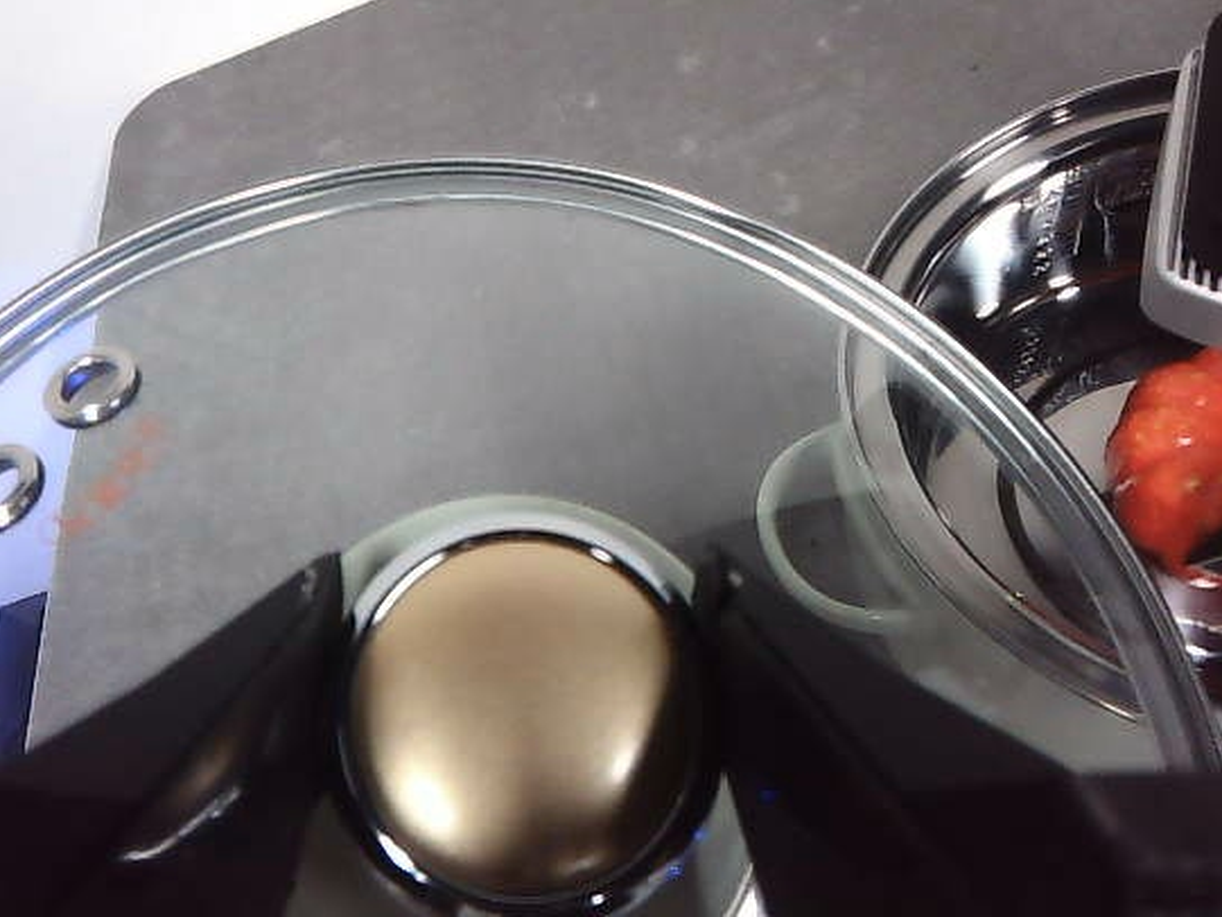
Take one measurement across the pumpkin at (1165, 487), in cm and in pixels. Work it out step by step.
True size ≈ 7.1 cm
Edges: (1165, 367), (1165, 570)
Size in the image = 570 - 367 = 203 px
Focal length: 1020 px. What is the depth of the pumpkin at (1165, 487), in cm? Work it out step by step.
Distance = focal length * true size / size in the image = 1020 * 7.1 / 203 = 35.7 cm
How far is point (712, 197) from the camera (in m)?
0.599
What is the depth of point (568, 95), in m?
0.691
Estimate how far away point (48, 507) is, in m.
0.221
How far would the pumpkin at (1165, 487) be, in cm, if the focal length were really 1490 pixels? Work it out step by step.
Distance = focal length * true size / size in the image = 1490 * 7.1 / 203 = 52.1 cm
